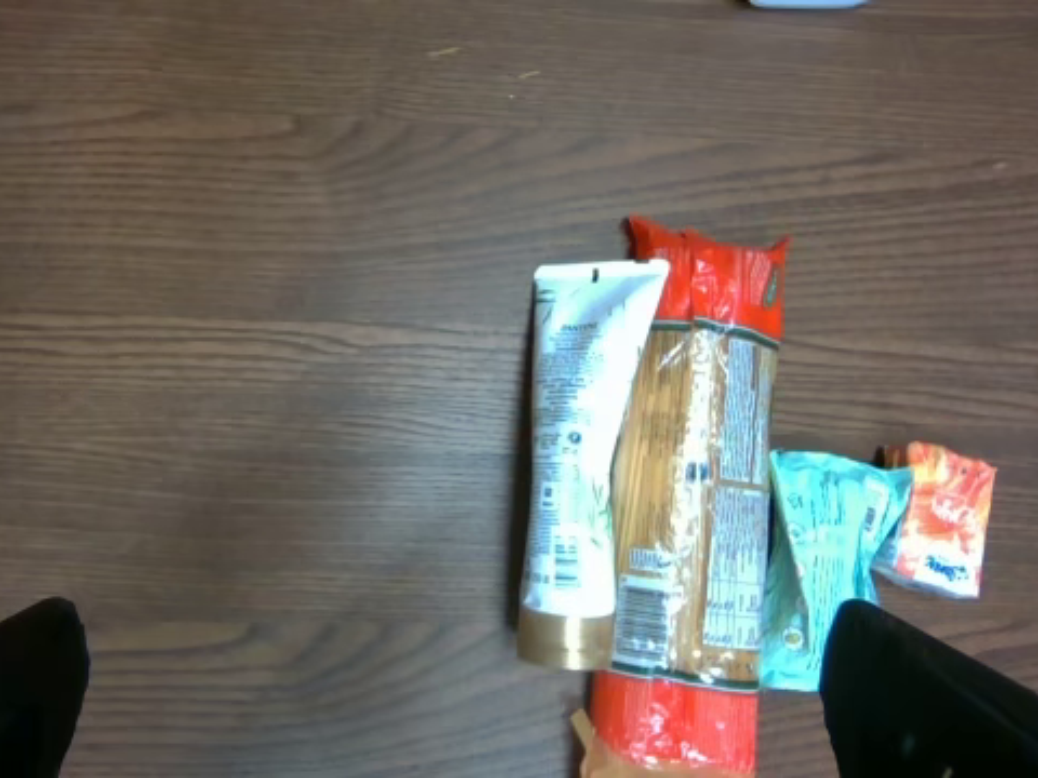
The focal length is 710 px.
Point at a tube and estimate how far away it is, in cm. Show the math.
Position in the image: (595, 299)
Opposite edges: (581, 669), (601, 261)
Apparent size = √((601 − 581)² + (669 − 261)²) = 408 px
True size ≈ 21.1 cm
Distance from the camera = focal length × true size ÷ apparent size = 710 × 21.1 ÷ 408 = 36.7 cm
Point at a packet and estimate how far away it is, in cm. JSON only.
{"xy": [840, 498], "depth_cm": 37.3}
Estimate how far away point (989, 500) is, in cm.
38.2
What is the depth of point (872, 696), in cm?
7.7
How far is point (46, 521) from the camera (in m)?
0.366
